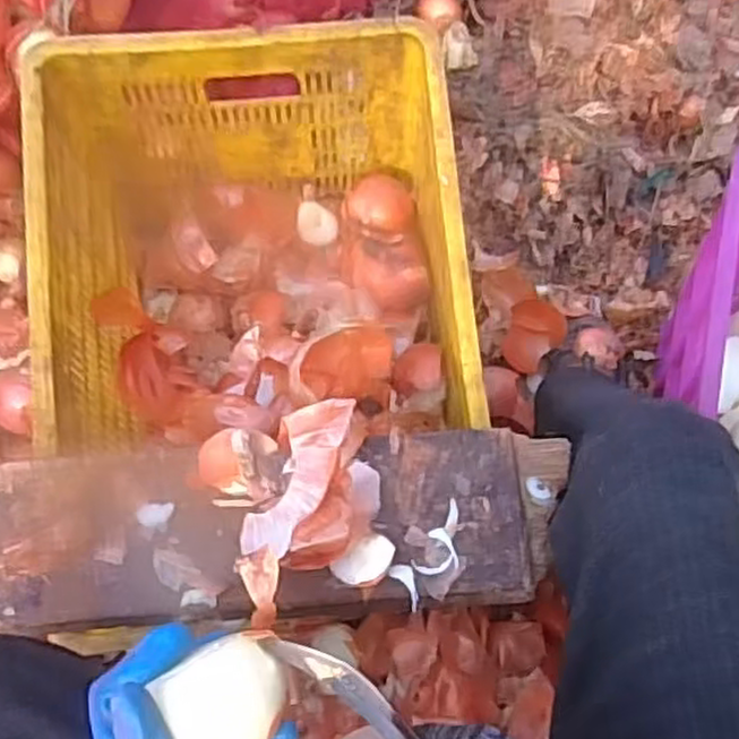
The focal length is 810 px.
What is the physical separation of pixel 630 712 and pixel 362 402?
16.56 inches

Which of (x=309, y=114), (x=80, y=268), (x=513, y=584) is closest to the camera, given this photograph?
(x=513, y=584)

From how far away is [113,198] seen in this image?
93.4 cm

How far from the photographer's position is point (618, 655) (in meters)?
0.472

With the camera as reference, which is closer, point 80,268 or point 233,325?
point 80,268

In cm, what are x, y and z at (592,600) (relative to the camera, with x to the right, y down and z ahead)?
(14.7, 15.2, 49.7)

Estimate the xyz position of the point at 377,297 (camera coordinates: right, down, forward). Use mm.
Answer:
(14, -61, 859)

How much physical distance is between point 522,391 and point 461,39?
0.529 meters

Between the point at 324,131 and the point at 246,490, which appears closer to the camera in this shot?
the point at 246,490

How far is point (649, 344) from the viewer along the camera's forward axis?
990mm

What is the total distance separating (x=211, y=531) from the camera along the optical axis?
598mm

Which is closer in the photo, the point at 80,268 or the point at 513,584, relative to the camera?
the point at 513,584

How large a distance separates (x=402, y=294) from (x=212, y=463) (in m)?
0.323

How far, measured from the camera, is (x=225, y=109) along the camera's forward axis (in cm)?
89.6

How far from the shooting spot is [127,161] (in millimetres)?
936

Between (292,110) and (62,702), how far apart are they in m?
0.650

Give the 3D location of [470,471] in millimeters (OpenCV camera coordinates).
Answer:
(81, 84, 626)

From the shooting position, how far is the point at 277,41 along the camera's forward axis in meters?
0.823

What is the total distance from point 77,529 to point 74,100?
0.437m

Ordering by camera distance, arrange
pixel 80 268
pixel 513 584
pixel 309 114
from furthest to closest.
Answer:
pixel 309 114
pixel 80 268
pixel 513 584

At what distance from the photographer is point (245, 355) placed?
84.7cm

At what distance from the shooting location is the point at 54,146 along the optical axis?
2.616 feet

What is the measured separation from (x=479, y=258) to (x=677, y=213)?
10.51 inches
